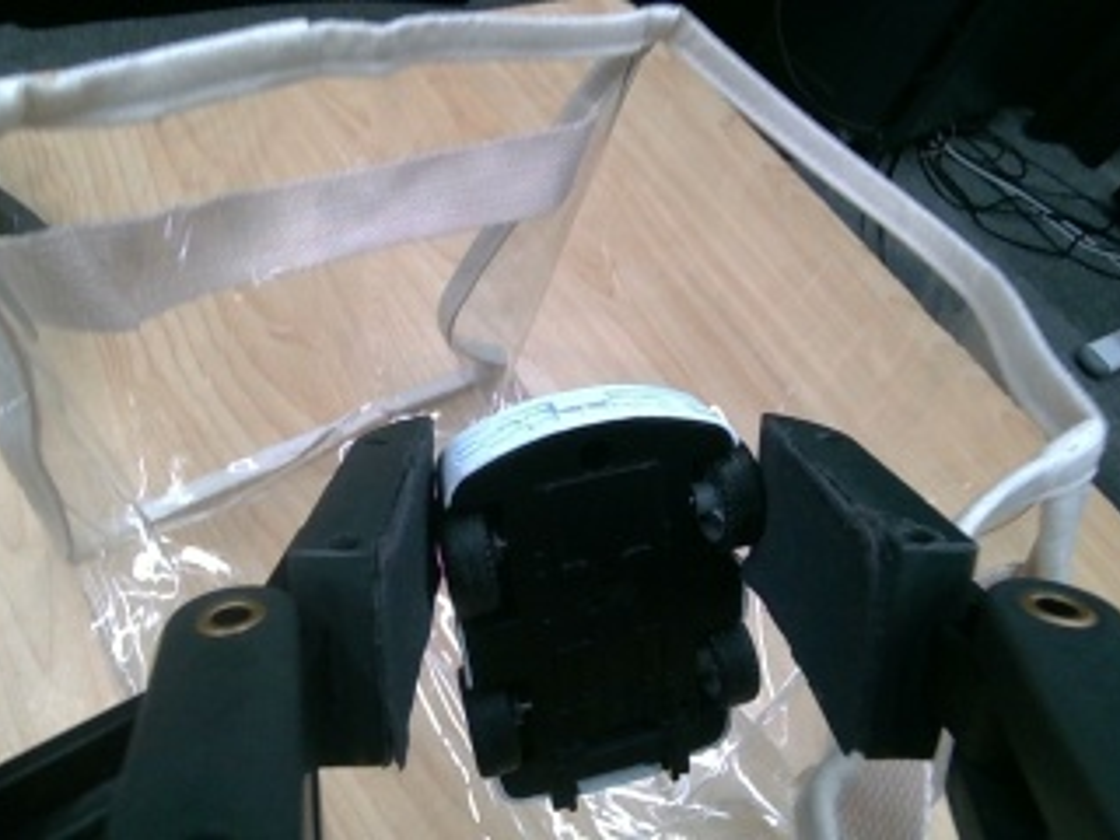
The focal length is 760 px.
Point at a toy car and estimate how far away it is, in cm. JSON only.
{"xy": [600, 586], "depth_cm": 9.4}
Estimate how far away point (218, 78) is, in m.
0.14
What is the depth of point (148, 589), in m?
0.28
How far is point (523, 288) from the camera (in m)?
0.28
